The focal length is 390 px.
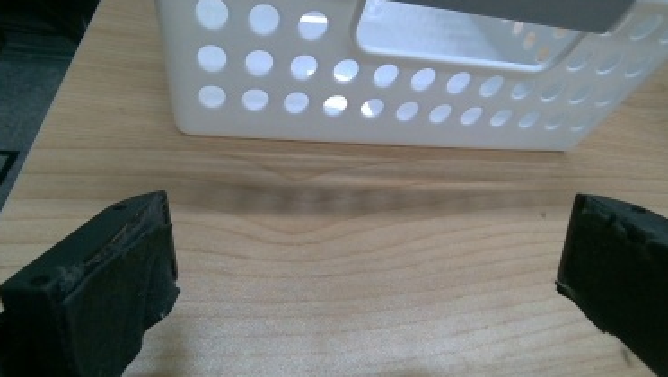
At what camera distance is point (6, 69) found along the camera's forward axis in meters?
1.09

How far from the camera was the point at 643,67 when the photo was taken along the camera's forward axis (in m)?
0.16

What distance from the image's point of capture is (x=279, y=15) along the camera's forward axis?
0.12 meters

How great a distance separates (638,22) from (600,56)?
0.048ft

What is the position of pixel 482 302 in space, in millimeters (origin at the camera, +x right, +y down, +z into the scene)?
(51, 40, 134)

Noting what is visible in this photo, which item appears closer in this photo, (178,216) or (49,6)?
(178,216)

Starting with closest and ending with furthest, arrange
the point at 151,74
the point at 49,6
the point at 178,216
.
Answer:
the point at 178,216 → the point at 151,74 → the point at 49,6

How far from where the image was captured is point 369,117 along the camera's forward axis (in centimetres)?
15.8

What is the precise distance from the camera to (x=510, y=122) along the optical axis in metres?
0.17

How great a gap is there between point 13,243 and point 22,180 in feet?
0.08

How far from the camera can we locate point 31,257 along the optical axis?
11.0 cm

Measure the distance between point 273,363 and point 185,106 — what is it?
0.09 m

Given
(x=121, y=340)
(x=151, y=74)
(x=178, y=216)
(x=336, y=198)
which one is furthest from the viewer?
(x=151, y=74)

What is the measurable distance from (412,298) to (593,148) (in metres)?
0.16

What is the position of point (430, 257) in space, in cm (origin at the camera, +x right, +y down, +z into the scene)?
(3.5, 2.5, 14.2)

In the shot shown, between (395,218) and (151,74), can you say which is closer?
(395,218)

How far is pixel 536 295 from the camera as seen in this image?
5.57 inches

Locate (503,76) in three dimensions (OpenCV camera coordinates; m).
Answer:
(0.065, -0.043, 0.150)

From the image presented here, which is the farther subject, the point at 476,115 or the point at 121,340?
the point at 476,115

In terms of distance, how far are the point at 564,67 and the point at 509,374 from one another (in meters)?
0.11

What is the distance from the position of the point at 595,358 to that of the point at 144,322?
0.14m

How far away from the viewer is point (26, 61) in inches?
44.07

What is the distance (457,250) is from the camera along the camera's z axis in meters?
0.15
